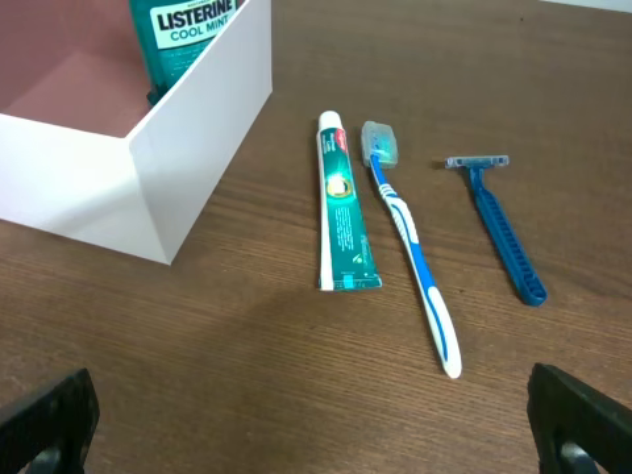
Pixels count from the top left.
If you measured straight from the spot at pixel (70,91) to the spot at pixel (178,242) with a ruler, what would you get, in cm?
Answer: About 20.1 cm.
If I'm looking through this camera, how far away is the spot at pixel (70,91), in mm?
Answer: About 349 mm.
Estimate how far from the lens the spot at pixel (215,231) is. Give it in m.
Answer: About 0.268 m.
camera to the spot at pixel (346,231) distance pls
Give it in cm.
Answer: About 25.7 cm.
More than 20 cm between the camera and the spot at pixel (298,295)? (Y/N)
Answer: Y.
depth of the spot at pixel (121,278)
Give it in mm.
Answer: About 243 mm.
